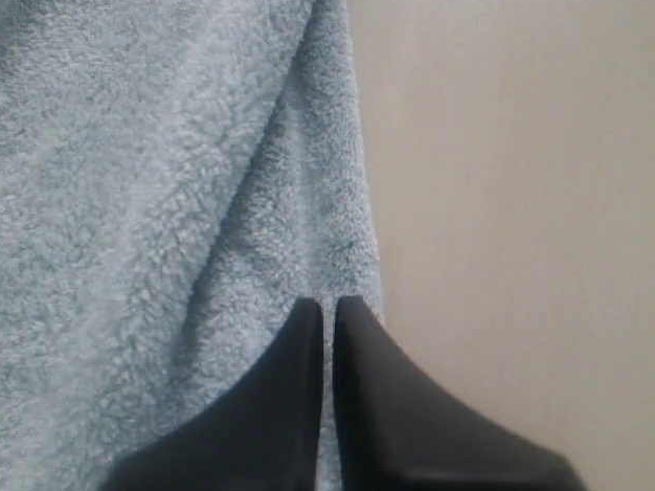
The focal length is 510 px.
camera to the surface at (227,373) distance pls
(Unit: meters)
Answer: 0.143 meters
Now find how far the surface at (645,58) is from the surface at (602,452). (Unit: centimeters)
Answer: 13.2 centimeters
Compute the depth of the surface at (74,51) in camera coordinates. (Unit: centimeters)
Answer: 17.0 centimeters
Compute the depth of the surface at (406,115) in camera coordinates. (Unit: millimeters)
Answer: 168 millimeters
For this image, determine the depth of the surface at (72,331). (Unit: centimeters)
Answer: 14.8 centimeters
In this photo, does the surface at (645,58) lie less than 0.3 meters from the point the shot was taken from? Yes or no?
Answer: Yes
